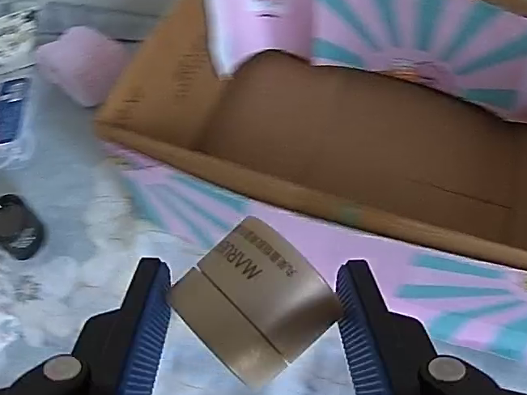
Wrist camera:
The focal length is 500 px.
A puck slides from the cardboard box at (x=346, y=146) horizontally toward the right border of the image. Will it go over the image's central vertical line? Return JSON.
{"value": "no"}

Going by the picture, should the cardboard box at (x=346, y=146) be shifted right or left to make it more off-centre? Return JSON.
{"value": "right"}

